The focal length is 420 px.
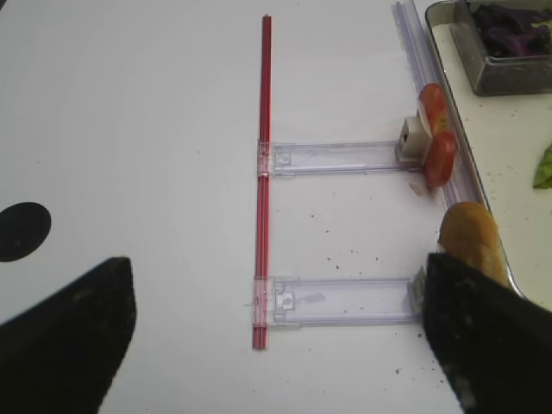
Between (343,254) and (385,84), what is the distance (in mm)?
206

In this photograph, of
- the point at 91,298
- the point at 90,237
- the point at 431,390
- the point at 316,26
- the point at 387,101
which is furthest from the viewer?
the point at 316,26

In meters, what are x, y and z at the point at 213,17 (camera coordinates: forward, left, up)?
(0.540, 0.081, 0.215)

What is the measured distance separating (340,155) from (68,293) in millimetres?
335

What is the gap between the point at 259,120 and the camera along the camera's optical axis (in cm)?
43.8

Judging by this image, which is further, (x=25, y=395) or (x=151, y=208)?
(x=151, y=208)

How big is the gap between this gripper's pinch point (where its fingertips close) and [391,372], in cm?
22.1

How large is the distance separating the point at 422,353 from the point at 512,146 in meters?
0.218

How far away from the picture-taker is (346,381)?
0.979 feet

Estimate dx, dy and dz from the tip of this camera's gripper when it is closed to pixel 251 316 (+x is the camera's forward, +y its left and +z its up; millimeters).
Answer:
(206, 21, -72)

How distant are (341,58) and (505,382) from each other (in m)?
0.441

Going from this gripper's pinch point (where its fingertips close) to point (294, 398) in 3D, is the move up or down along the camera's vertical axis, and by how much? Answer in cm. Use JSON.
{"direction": "down", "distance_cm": 11.9}

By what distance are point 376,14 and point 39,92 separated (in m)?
0.407

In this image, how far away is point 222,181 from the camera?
39.8 centimetres

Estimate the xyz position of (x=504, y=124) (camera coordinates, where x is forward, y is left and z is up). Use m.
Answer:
(0.415, -0.221, 0.061)

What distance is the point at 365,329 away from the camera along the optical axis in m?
0.317

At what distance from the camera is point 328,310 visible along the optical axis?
0.326 metres

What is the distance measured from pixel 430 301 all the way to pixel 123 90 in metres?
0.440

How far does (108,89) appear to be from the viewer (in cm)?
47.8

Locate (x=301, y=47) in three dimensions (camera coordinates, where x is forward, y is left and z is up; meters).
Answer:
(0.497, -0.028, 0.163)

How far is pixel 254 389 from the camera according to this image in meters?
0.299

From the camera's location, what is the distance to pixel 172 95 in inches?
18.36

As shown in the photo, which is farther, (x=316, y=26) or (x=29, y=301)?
(x=316, y=26)

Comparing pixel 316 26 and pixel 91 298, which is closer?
pixel 91 298

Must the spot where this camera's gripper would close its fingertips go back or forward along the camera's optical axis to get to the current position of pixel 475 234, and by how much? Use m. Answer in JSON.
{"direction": "forward", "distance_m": 0.140}

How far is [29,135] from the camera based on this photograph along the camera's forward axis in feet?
1.462

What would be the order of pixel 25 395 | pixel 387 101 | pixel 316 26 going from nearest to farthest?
pixel 25 395 → pixel 387 101 → pixel 316 26
